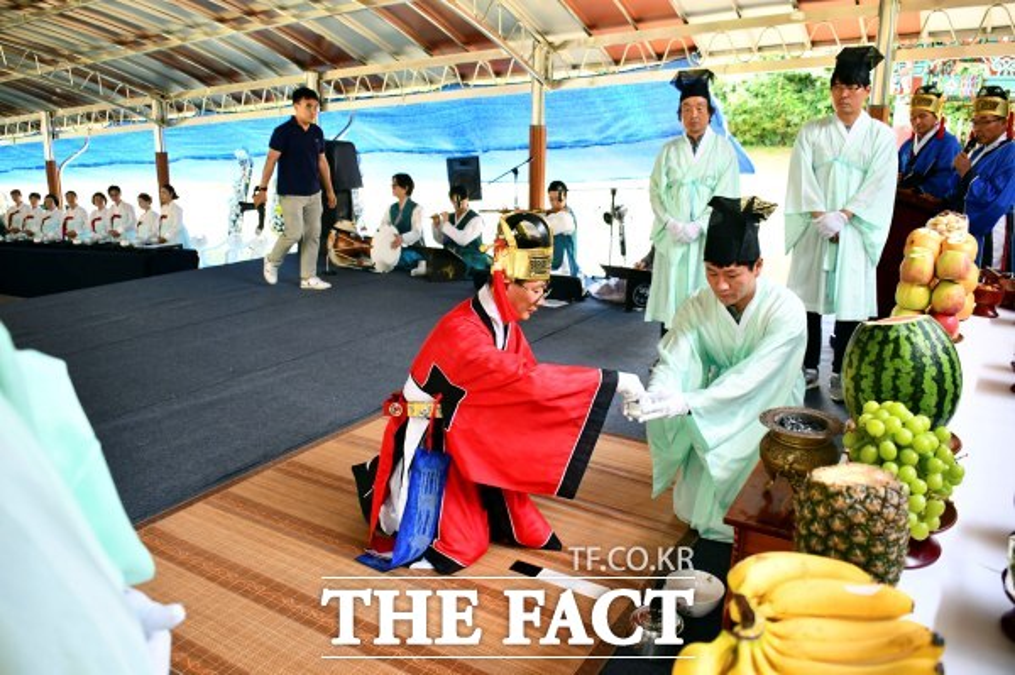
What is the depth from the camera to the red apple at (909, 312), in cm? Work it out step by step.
Edge pixels: (889, 314), (924, 311)
Physical size across the view: about 10.8 cm
Size in pixels = sqrt((924 - 889)^2 + (314 - 311)^2) = 35 px
Focal length: about 750 px
Distance from the camera = focal length * physical size / size in pixels = 750 * 10.8 / 35 = 231.4 cm
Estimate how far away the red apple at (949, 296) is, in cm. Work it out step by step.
Edge pixels: (931, 298), (967, 298)
Physical size across the view: about 11.0 cm
Size in pixels = 967 - 931 = 36 px
Distance from the camera = focal length * physical size / size in pixels = 750 * 11.0 / 36 = 229.2 cm
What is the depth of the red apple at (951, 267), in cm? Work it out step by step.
Edge pixels: (935, 265), (970, 265)
Physical size across the view: about 10.5 cm
Size in pixels = 970 - 935 = 35 px
Distance from the camera = focal length * physical size / size in pixels = 750 * 10.5 / 35 = 225.0 cm
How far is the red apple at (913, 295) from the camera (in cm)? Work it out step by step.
Edge pixels: (895, 297), (930, 297)
Physical size across the view: about 10.9 cm
Size in pixels = 930 - 895 = 35 px
Distance from the camera = focal length * physical size / size in pixels = 750 * 10.9 / 35 = 233.6 cm
